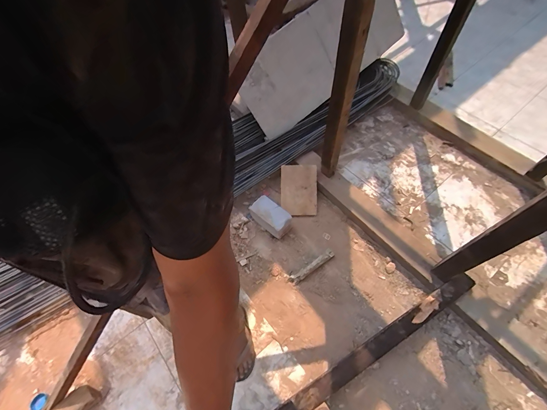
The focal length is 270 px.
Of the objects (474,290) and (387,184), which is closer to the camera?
(474,290)

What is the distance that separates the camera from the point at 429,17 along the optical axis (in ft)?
5.32

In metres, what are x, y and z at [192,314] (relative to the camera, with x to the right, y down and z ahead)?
(-0.083, 0.113, 0.277)

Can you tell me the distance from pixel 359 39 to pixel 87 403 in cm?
147.3

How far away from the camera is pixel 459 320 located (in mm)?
1022

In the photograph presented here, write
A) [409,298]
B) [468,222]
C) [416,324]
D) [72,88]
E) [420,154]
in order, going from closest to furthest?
[72,88], [416,324], [409,298], [468,222], [420,154]

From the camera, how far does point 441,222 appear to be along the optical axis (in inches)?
49.26

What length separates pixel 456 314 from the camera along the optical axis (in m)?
1.03

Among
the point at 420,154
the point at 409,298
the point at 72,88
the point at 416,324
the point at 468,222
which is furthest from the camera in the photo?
the point at 420,154

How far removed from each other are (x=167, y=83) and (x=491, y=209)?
5.062 ft

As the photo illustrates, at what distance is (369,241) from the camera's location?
121.9 cm

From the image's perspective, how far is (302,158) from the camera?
1442 mm

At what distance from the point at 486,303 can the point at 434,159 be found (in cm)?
73.1

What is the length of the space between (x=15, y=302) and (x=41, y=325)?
151mm

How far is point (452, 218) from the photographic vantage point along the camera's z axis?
4.069ft

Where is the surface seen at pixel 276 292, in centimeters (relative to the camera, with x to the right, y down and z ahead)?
(1.2, 37.3, 115.5)

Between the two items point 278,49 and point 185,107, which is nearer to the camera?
point 185,107

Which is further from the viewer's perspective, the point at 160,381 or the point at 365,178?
the point at 365,178

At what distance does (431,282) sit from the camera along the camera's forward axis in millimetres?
1054

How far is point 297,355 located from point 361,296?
0.34 meters

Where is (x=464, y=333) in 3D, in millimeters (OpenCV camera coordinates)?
(710, 477, 1003)

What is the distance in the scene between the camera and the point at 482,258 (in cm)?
85.3

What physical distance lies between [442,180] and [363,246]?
55.0 centimetres
